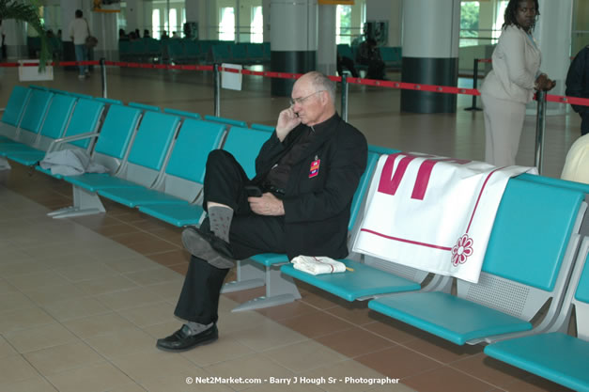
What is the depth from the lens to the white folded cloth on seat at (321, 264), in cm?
330.8
